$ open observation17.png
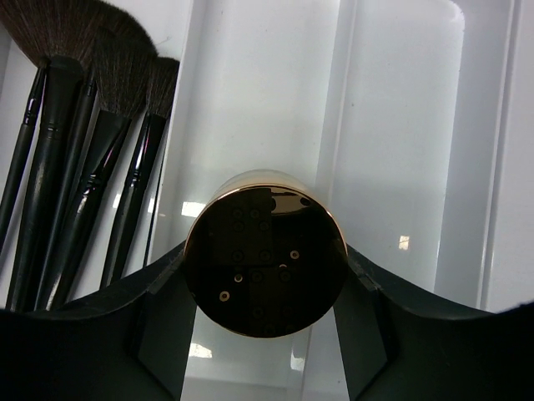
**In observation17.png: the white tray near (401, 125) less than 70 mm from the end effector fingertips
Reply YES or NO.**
NO.

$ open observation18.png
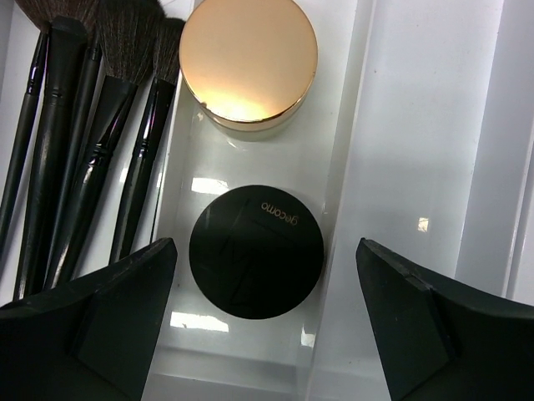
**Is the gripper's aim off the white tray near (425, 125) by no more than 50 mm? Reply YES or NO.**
NO.

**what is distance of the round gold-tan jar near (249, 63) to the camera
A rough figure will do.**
Approximately 132 mm.

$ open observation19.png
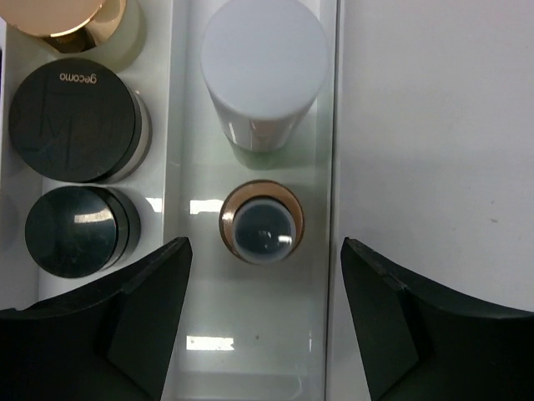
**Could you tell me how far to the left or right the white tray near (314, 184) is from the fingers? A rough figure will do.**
Close to 29 mm to the right.

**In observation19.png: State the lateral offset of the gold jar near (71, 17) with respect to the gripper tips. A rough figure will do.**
My estimate is 86 mm to the left.

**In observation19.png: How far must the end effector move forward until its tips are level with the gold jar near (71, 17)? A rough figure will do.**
It's 73 mm.

